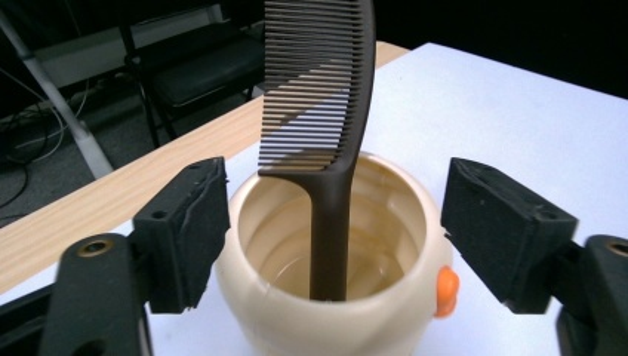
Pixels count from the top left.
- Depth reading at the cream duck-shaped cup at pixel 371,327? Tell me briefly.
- Approximately 10.9 centimeters.
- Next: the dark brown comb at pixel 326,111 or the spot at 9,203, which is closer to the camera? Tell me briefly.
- It looks like the dark brown comb at pixel 326,111 is nearer.
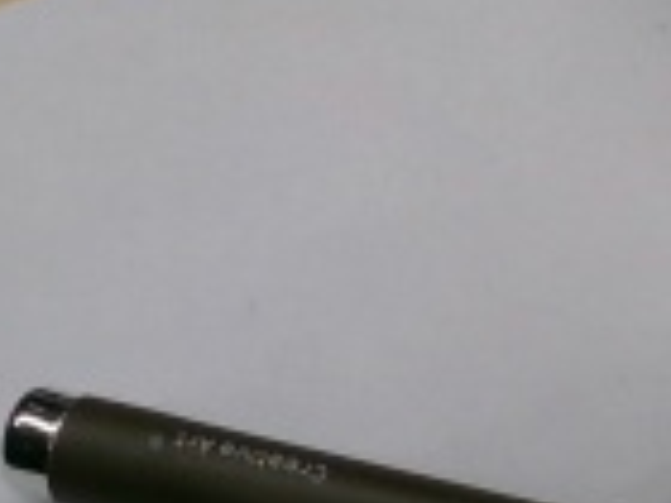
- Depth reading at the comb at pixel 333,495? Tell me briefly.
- Approximately 15.7 centimeters.
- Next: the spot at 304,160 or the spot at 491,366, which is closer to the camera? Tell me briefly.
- It looks like the spot at 491,366 is nearer.
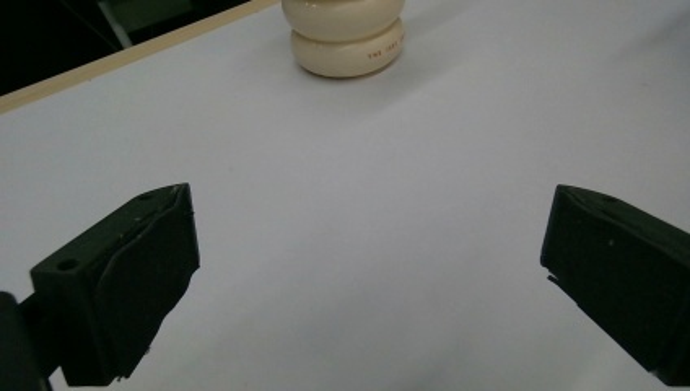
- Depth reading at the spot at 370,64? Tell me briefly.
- Approximately 29.2 centimeters.
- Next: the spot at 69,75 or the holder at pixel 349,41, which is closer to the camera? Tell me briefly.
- It looks like the holder at pixel 349,41 is nearer.
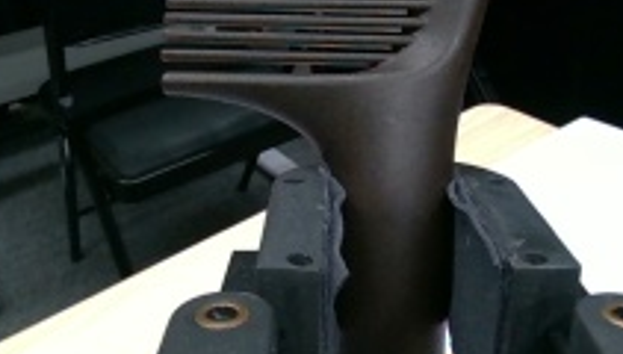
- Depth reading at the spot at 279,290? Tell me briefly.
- Approximately 7.8 centimeters.
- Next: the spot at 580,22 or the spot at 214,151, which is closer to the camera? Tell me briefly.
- It looks like the spot at 214,151 is nearer.
